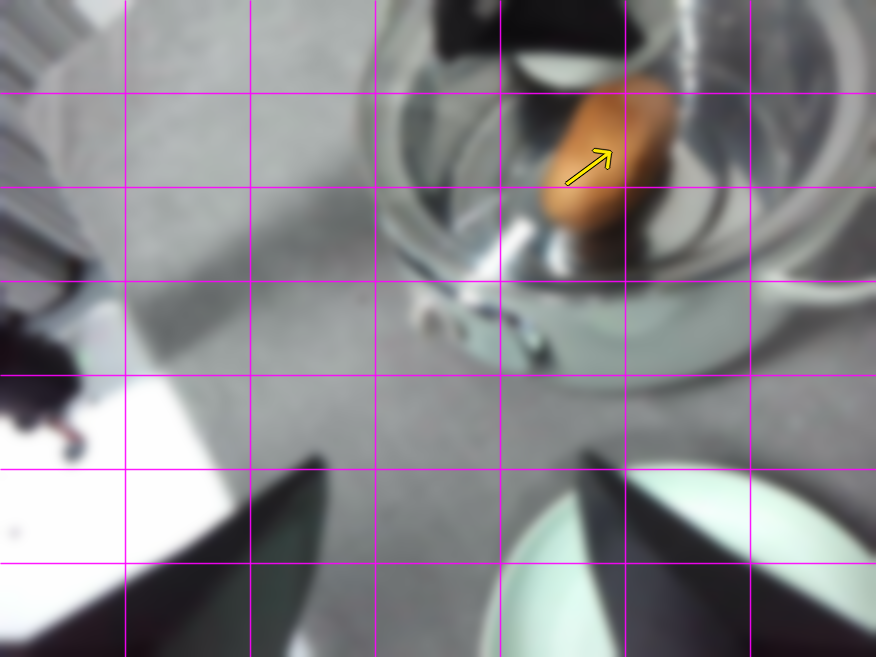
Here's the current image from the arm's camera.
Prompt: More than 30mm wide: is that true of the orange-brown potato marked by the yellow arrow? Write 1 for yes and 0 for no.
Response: 1

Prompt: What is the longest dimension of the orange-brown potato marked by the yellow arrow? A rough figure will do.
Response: close to 89mm

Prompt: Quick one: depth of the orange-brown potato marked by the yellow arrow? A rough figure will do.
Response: About 316mm from the camera.

